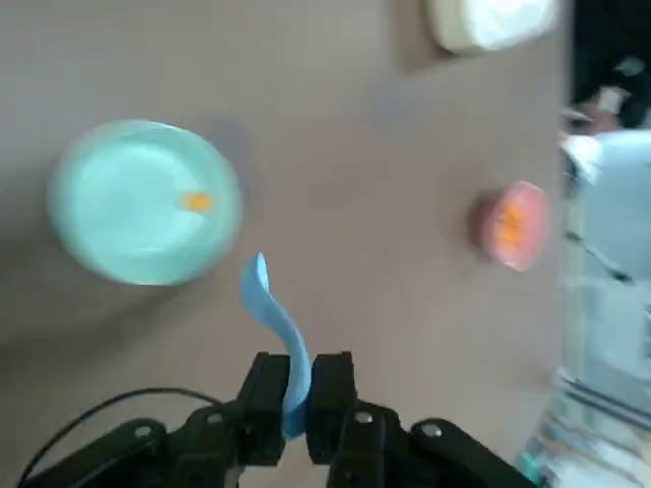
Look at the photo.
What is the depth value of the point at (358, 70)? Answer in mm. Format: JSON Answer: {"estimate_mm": 438}
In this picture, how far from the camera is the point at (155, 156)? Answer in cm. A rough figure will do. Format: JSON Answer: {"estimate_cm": 32}
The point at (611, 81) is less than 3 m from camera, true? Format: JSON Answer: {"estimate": true}
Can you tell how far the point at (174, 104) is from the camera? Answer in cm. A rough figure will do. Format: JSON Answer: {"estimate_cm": 33}
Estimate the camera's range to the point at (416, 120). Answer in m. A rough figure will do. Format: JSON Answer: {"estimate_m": 0.51}
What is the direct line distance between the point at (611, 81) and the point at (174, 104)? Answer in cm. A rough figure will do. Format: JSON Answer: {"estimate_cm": 143}
